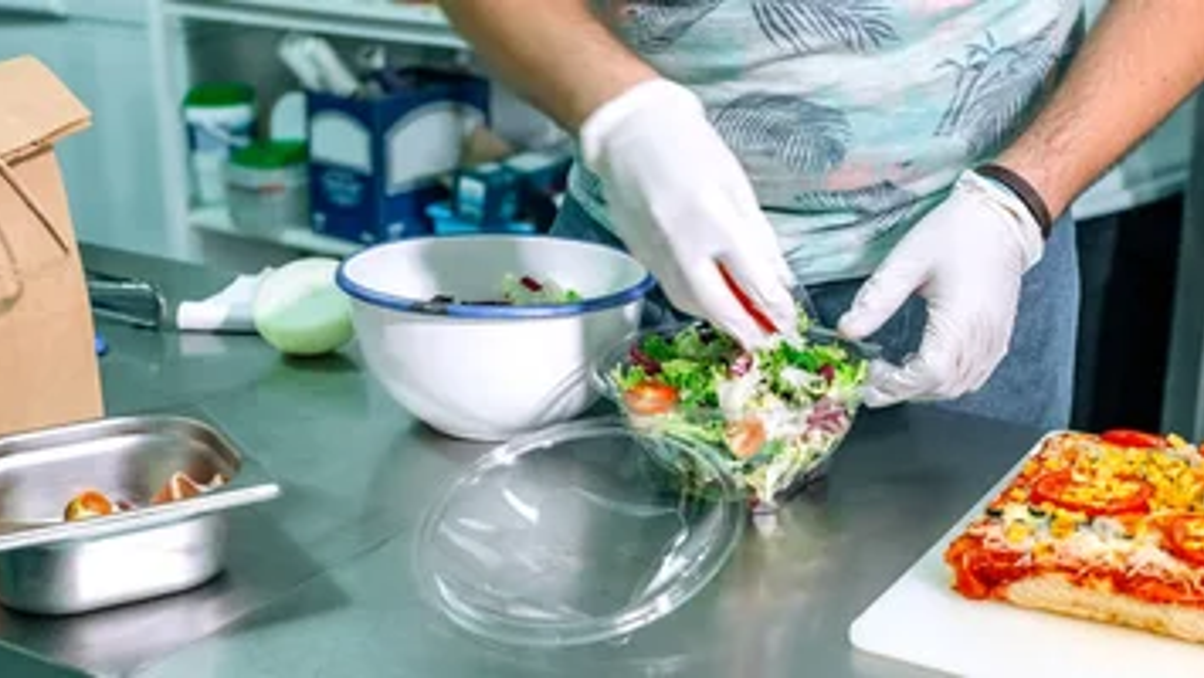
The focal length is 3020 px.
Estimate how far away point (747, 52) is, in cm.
204.8
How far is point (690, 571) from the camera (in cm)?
171.9
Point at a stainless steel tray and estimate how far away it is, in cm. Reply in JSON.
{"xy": [103, 547], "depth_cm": 166.5}
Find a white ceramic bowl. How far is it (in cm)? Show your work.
Pixel: (490, 337)
Edges: (354, 327), (635, 327)
Apparent size = 635 − 354 = 281 px
True size ≈ 17.5 cm
Distance = focal length × true size ÷ apparent size = 3020 × 17.5 ÷ 281 = 188.1 cm
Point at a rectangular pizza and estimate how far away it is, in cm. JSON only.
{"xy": [1171, 540], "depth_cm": 165.7}
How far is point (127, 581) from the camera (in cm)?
168.4
